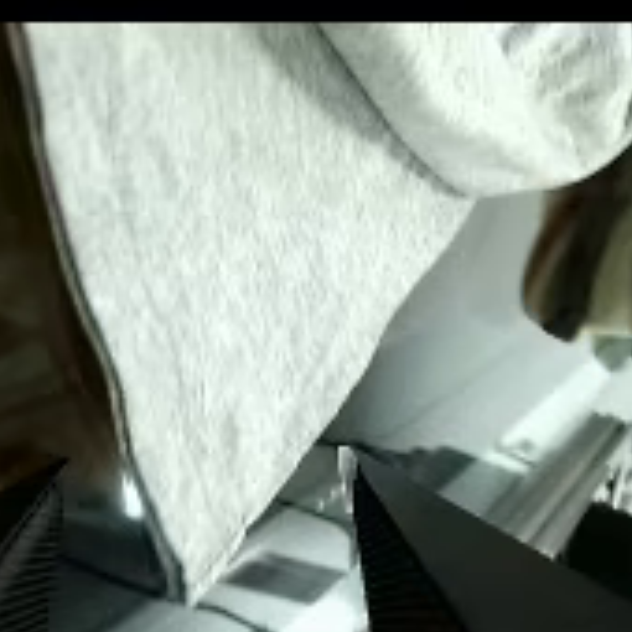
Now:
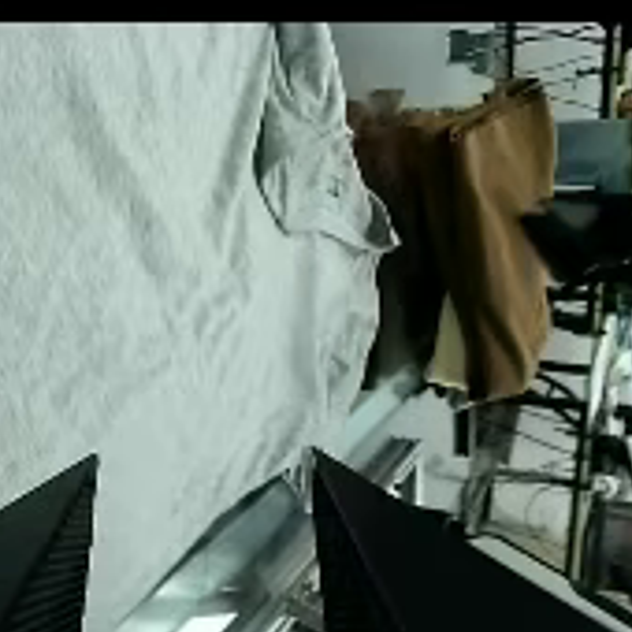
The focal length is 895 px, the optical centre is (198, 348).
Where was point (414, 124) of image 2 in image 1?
out of view
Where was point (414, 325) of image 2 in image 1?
out of view
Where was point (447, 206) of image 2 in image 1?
out of view
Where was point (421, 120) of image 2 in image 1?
out of view
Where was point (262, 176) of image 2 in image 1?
out of view
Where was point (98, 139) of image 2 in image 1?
out of view
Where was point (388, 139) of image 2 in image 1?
out of view
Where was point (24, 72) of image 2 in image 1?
out of view
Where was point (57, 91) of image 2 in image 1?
out of view
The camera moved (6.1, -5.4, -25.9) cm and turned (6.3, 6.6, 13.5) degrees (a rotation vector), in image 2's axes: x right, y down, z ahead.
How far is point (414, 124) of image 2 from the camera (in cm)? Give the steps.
Same point in image 1: out of view, so can't triangulate
Depth ≈ 87.0 cm
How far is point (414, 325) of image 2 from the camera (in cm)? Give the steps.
Same point in image 1: out of view, so can't triangulate
Depth ≈ 95.5 cm
